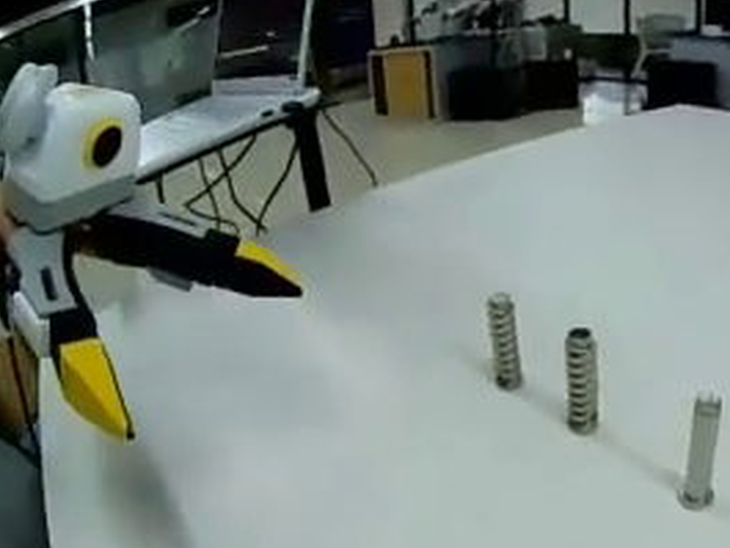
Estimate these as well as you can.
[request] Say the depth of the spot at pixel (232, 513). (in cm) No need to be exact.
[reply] 29cm
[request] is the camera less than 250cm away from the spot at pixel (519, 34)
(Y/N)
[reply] N
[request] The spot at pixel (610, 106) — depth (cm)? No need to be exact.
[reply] 466cm
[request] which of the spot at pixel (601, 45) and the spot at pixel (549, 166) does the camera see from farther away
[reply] The spot at pixel (601, 45)
